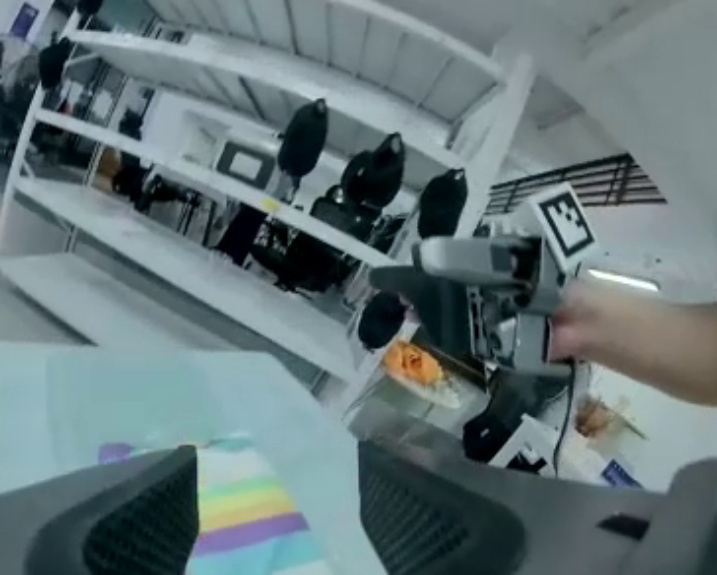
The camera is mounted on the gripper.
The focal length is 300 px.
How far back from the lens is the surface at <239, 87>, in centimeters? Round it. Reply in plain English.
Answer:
Looking through the camera, the surface at <239, 87> is about 110 cm away.
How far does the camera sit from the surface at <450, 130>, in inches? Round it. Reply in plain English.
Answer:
Measured from the camera, the surface at <450, 130> is 62 in away.
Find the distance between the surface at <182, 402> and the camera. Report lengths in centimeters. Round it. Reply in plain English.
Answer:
The distance between the lens and the surface at <182, 402> is 40 cm.
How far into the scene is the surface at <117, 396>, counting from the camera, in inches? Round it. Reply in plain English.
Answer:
From the viewpoint of this photo, the surface at <117, 396> is 13 in away.
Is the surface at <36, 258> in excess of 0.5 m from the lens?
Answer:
yes
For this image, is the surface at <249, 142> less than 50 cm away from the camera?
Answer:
no
